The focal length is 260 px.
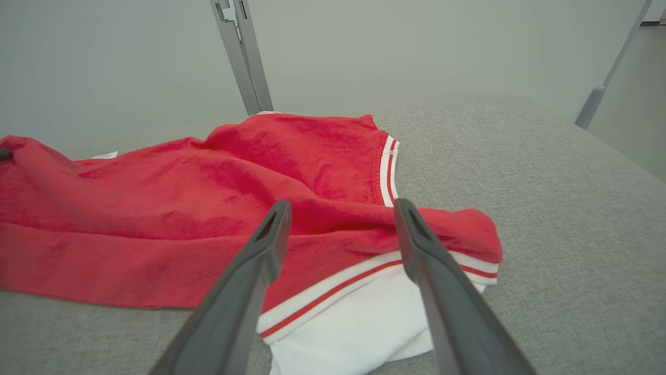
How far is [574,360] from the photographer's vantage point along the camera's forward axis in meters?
0.142

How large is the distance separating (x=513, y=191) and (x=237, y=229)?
24.9 cm

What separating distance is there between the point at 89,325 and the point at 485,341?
245 mm

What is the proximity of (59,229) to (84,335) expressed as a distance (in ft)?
0.347

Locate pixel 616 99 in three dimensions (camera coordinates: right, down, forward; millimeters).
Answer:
(850, -261, 725)

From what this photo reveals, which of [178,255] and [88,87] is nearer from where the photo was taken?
[178,255]

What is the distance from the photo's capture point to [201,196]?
0.793ft

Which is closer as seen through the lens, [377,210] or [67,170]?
[377,210]

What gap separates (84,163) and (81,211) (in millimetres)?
117

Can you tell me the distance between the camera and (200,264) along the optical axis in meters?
0.183

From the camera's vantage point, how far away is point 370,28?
59.6 cm

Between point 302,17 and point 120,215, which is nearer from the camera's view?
point 120,215

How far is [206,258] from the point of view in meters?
0.184

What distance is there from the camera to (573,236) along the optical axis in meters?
0.200

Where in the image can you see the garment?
(208,208)

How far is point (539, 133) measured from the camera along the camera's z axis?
315mm

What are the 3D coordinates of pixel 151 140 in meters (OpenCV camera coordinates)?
(-0.265, -0.066, 0.370)

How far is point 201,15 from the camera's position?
55.9cm
